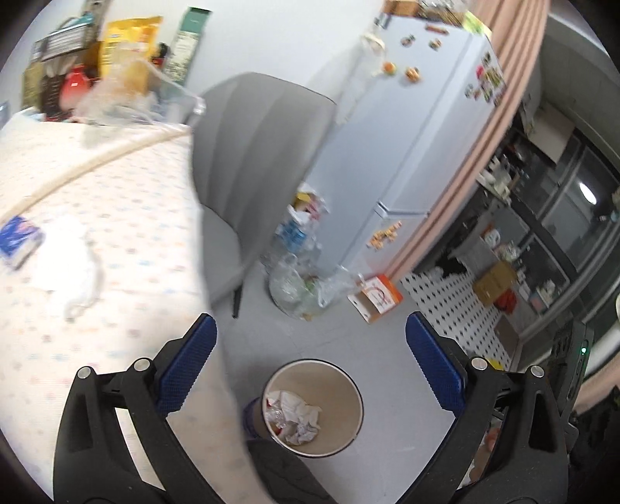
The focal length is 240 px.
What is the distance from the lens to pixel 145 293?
16.4 centimetres

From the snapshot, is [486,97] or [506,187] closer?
[486,97]

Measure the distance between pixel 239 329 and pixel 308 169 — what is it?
0.72 metres

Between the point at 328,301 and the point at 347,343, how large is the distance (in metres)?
0.30

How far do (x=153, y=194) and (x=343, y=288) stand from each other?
0.84 m

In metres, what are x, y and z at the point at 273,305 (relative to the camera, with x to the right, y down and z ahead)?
(-0.170, 0.265, 1.081)

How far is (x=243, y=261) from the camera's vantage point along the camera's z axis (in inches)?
24.31

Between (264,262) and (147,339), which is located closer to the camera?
(147,339)

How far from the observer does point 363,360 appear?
103.4cm

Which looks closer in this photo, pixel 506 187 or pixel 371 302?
pixel 371 302

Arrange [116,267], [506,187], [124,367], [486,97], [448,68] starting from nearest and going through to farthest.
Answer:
[124,367]
[116,267]
[448,68]
[486,97]
[506,187]

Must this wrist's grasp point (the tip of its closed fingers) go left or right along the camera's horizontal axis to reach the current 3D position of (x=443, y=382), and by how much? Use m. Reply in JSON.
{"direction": "right", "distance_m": 0.050}

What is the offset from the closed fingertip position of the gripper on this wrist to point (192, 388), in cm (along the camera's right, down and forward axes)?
(-8.2, 6.4, 0.1)

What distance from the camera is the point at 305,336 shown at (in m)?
1.02

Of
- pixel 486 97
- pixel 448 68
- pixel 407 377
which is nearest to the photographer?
pixel 448 68

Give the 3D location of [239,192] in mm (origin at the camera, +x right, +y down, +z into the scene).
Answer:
(-206, -162, 664)

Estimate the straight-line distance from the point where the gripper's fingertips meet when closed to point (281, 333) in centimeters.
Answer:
93.1

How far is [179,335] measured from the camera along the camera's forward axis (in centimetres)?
15.5

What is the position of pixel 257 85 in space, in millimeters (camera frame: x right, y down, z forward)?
(-157, -494, 588)

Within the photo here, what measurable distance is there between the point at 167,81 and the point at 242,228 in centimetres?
44.6

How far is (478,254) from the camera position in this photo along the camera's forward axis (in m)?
2.26

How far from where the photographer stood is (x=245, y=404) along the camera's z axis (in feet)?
2.31

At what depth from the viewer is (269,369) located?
848 millimetres

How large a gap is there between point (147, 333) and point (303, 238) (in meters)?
0.89

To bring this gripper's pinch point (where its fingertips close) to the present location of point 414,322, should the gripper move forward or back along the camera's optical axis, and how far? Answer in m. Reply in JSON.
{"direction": "back", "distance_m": 0.032}

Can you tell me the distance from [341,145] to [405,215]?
0.43 metres

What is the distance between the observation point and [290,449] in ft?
1.12
